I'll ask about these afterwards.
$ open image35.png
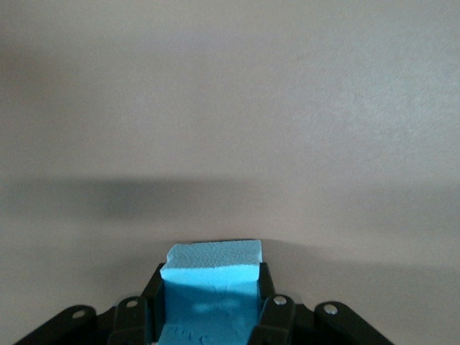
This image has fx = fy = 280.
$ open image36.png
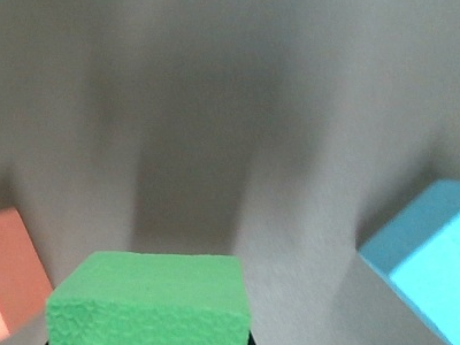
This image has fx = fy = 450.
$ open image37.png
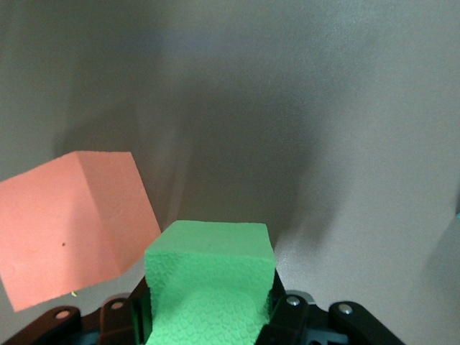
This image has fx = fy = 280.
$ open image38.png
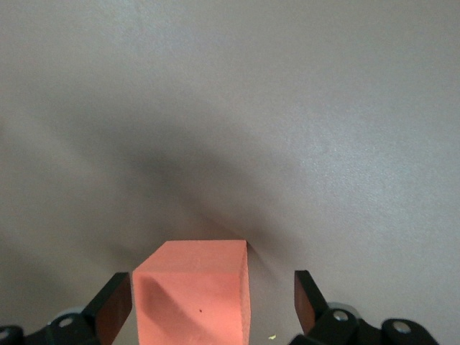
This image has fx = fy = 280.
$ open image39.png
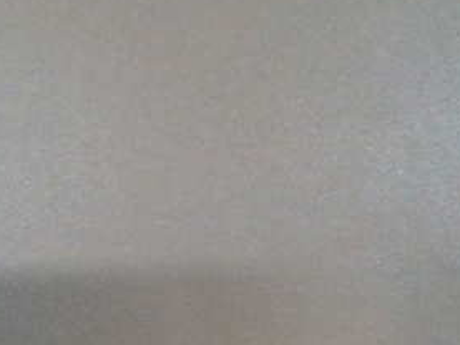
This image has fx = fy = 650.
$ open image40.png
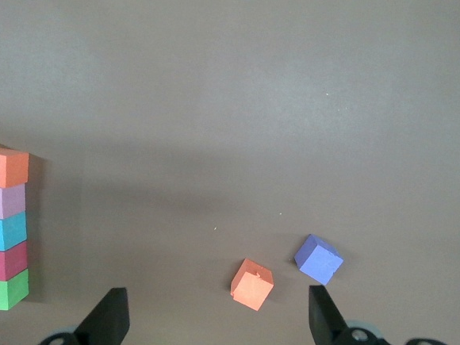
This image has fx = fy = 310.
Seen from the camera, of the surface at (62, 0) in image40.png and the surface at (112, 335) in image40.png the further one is the surface at (62, 0) in image40.png.
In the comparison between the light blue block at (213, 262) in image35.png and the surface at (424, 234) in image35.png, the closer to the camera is the light blue block at (213, 262) in image35.png.
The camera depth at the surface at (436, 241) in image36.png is 20.5 centimeters.
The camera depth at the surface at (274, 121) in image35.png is 18.6 centimeters.
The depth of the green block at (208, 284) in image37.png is 12.6 centimeters.
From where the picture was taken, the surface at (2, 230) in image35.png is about 21.6 centimeters away.
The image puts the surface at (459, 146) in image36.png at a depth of 25.9 centimeters.
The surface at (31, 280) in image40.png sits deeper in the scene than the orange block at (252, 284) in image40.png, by 8.6 centimeters.
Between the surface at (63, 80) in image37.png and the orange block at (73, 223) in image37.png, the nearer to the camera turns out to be the orange block at (73, 223) in image37.png.
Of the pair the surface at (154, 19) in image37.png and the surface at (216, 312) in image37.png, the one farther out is the surface at (154, 19) in image37.png.
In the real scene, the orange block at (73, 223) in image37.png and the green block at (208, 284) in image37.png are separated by 6.7 centimeters, point to point.
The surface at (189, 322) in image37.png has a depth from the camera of 12.7 centimeters.
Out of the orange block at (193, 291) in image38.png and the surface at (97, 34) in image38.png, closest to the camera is the orange block at (193, 291) in image38.png.
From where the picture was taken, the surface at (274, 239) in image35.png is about 19.2 centimeters away.
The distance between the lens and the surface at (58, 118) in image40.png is 58.5 centimeters.
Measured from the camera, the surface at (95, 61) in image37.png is 18.2 centimeters away.
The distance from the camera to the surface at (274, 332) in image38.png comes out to 20.4 centimeters.
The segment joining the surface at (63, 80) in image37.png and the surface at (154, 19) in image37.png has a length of 7.4 centimeters.
